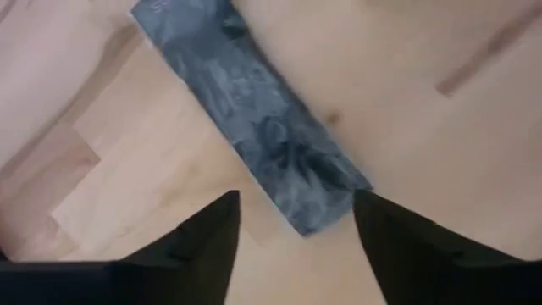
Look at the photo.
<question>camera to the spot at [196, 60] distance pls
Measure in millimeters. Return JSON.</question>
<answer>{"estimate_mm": 182}</answer>
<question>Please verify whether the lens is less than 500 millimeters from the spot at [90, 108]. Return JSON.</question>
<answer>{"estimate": true}</answer>
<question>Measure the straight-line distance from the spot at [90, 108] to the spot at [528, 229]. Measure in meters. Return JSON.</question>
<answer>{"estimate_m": 0.308}</answer>
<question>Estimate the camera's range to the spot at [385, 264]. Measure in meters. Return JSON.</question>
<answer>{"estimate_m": 0.081}</answer>
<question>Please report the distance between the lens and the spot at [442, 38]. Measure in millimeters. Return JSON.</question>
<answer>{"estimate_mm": 165}</answer>
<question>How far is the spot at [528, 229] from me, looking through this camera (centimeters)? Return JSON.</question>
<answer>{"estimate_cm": 17.1}</answer>
